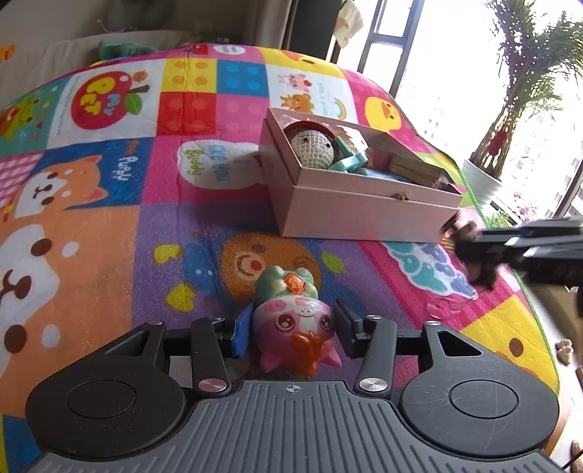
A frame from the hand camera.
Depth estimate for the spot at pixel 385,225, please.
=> 25.4 cm
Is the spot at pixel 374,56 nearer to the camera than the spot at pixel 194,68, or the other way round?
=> the spot at pixel 194,68
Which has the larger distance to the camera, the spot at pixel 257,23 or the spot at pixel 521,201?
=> the spot at pixel 521,201
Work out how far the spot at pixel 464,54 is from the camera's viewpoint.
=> 157.1 cm
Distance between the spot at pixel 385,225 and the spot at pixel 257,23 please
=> 85.2 cm
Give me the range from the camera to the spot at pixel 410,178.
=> 28.0 cm
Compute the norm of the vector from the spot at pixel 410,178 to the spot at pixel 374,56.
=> 310.8 cm
